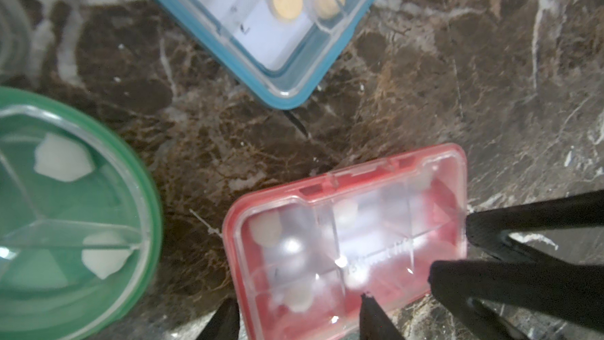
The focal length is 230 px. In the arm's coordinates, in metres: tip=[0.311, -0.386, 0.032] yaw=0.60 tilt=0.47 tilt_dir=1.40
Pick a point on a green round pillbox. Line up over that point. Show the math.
Green round pillbox: at (53, 225)
Going straight down, the gripper lands at: (285, 287)
Offset right in the picture ~ -0.081 m
Offset up in the picture ~ 0.040 m
Picture right, in the arm's axes = (cos(yaw), sin(yaw)) = (cos(0.60), sin(0.60)) = (0.825, 0.565)
Picture up, in the arm's axes = (-sin(yaw), cos(yaw)) = (-0.565, 0.825)
Move = offset right * picture right + offset up * picture up = -0.081 * (0.825, 0.565) + 0.040 * (-0.565, 0.825) = (-0.089, -0.013) m
Target = tip + move = (0.311, -0.386) + (-0.089, -0.013) = (0.222, -0.399) m
Length of the move = sqrt((-0.089)**2 + (-0.013)**2) = 0.090 m
Lined up already (within 0.02 m)? 0.090 >= 0.02, so no
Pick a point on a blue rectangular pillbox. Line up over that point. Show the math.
Blue rectangular pillbox: at (274, 30)
Going straight down, the gripper lands at: (285, 287)
Offset right in the picture ~ -0.005 m
Offset up in the picture ~ 0.105 m
Picture right, in the arm's axes = (cos(yaw), sin(yaw)) = (cos(0.60), sin(0.60)) = (0.825, 0.565)
Picture up, in the arm's axes = (-sin(yaw), cos(yaw)) = (-0.565, 0.825)
Move = offset right * picture right + offset up * picture up = -0.005 * (0.825, 0.565) + 0.105 * (-0.565, 0.825) = (-0.063, 0.084) m
Target = tip + move = (0.311, -0.386) + (-0.063, 0.084) = (0.248, -0.302) m
Length of the move = sqrt((-0.063)**2 + 0.084**2) = 0.105 m
Lined up already (within 0.02 m)? 0.105 >= 0.02, so no
